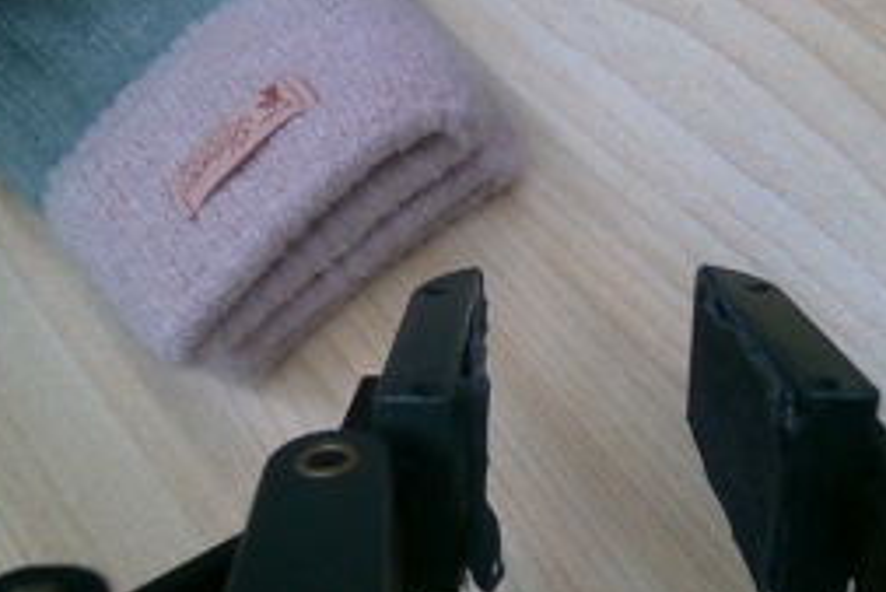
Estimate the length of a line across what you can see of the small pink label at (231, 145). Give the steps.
Real size ≈ 3.3 cm
Endpoints: (175, 198), (301, 81)
Size in pixels = √((301 - 175)² + (198 - 81)²) = 172 px
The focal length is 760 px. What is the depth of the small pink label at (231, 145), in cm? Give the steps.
Depth = focal length · real size / size in pixels = 760 · 3.3 / 172 = 14.6 cm
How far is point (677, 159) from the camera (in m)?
0.17
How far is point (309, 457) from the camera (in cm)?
6.8
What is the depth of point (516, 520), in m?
0.15
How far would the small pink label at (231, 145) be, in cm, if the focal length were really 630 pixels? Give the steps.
Depth = focal length · real size / size in pixels = 630 · 3.3 / 172 = 12.1 cm
